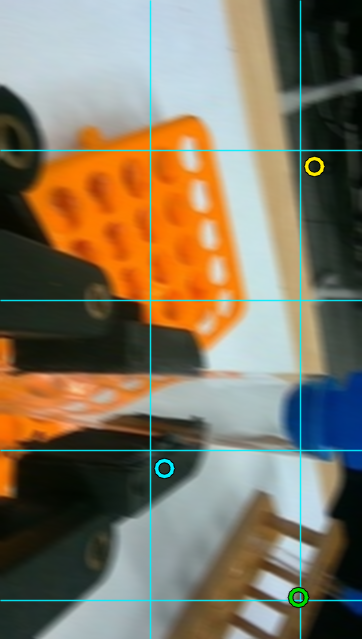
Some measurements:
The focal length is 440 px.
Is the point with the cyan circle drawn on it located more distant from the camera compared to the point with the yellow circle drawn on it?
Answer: No.
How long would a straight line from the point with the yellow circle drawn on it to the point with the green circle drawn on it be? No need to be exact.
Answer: 176 cm.
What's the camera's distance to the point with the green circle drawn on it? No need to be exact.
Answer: 33 cm.
